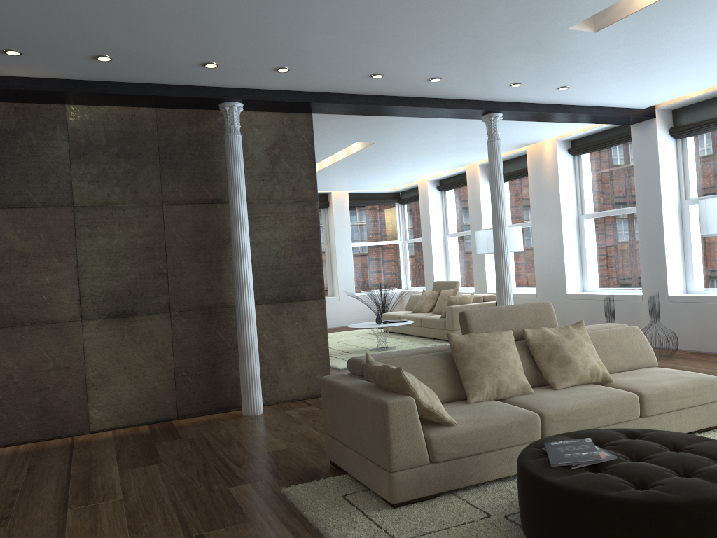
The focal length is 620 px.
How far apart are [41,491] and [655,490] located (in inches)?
142

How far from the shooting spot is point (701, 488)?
93.6 inches

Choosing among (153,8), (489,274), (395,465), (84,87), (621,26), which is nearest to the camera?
(395,465)

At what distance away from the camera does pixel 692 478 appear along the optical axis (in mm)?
2493

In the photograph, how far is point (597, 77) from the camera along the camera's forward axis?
612cm

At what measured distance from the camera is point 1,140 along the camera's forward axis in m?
5.25

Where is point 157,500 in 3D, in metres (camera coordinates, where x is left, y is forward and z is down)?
(1.19, 3.69, 1.37)

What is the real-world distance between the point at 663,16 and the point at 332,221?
965cm

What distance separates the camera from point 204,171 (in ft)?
19.4

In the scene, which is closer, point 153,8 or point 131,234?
point 153,8

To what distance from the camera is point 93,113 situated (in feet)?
18.2

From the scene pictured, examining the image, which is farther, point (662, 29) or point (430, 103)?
point (430, 103)

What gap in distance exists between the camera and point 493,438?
3484mm

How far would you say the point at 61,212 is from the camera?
5.42m

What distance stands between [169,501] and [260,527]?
77 cm

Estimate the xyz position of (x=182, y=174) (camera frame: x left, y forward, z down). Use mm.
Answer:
(1656, 5838, -892)

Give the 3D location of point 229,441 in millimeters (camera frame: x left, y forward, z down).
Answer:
(1017, 4886, 1358)

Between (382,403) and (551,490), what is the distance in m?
1.00

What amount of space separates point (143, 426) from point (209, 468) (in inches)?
66.2

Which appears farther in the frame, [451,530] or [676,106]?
[676,106]

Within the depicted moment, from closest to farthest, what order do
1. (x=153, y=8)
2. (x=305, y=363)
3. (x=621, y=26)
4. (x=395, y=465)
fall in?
(x=395, y=465) < (x=153, y=8) < (x=621, y=26) < (x=305, y=363)

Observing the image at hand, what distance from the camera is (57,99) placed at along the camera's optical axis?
17.3 feet

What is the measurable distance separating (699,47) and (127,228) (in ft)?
17.4
